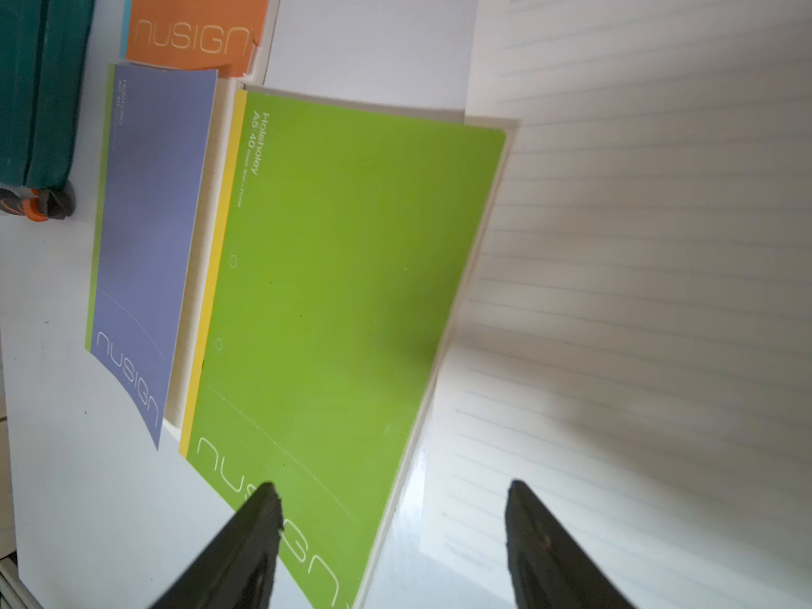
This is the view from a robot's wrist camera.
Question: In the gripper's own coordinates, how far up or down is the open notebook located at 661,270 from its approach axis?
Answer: Go 5.1 cm up.

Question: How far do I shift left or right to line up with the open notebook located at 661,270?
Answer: It comes to 8.2 cm to the right.

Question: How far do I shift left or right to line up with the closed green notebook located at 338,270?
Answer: It comes to 2.0 cm to the left.

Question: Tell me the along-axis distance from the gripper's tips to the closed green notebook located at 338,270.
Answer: Approximately 8.7 cm.

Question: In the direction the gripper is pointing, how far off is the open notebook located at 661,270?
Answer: 3.5 cm in the pointing direction.

